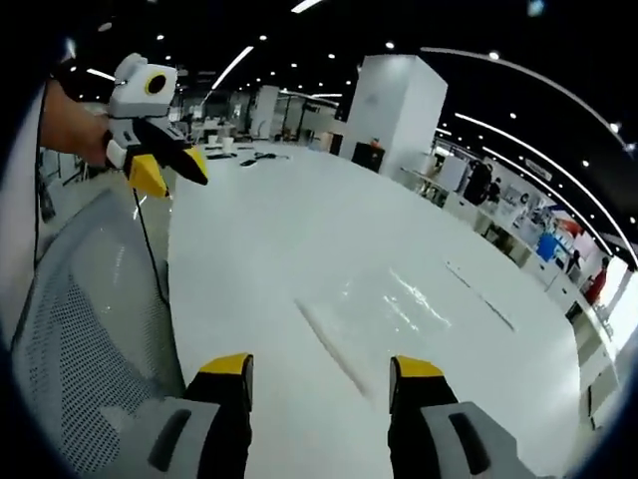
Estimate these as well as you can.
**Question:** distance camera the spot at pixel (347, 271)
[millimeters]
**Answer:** Depth: 369 mm.

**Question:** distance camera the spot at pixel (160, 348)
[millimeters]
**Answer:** Depth: 175 mm.

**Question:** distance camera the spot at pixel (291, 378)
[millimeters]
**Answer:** Depth: 197 mm.

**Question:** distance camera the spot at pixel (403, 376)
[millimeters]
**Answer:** Depth: 82 mm.

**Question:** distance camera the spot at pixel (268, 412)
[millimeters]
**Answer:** Depth: 159 mm.

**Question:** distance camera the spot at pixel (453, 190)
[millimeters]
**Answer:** Depth: 2063 mm.

